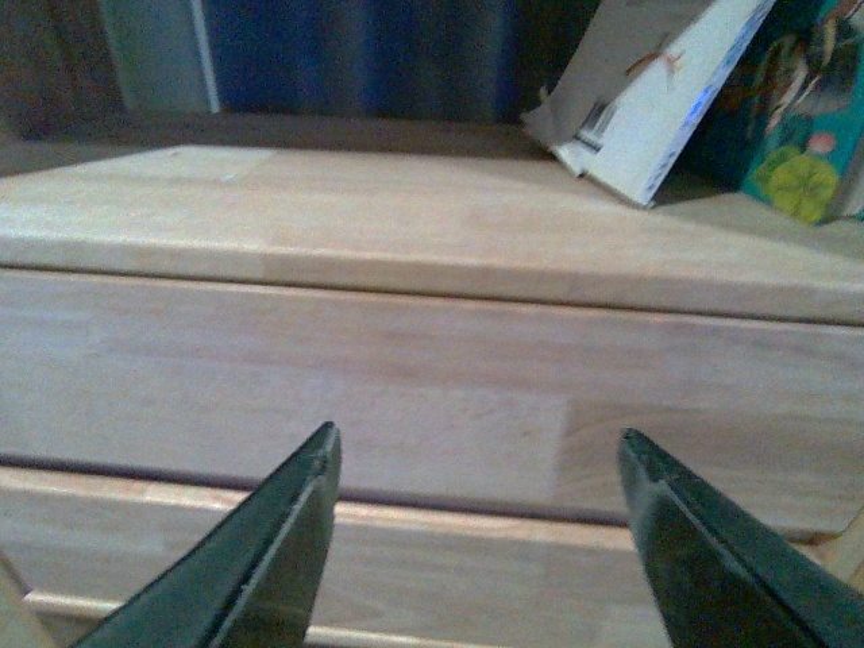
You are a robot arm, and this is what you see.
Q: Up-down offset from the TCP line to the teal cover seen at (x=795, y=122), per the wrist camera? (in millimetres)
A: Go 24mm up.
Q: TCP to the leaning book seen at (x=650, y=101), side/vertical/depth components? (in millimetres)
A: Roughly 114mm to the right, 31mm up and 246mm forward.
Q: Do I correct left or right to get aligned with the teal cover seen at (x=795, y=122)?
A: I'd say right.
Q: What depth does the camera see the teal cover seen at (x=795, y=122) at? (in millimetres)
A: I'd estimate 281mm.
